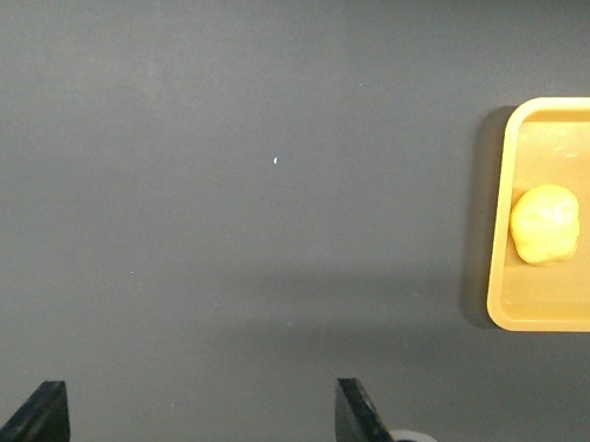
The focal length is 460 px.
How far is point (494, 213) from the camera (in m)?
0.54
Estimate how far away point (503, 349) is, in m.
0.57
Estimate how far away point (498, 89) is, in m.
0.51
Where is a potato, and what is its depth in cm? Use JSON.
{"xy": [544, 222], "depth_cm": 48.5}
